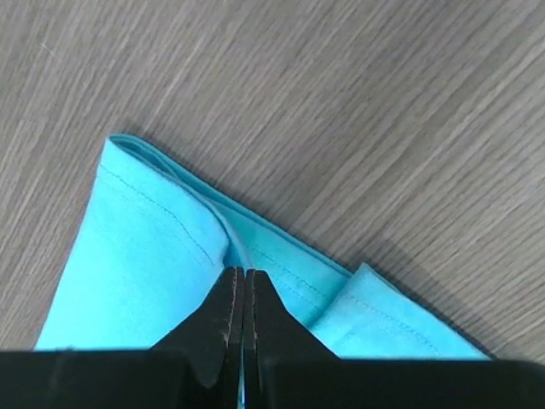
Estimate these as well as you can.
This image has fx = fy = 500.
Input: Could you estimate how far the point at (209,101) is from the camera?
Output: around 0.19 m
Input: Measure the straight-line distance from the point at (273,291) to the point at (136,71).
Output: around 0.12 m
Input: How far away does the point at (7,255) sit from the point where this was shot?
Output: around 0.25 m
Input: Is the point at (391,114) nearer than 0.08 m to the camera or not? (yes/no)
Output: no
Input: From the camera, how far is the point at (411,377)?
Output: around 0.03 m
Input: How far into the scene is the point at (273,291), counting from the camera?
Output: around 0.12 m
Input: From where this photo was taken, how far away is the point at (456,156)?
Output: around 0.17 m
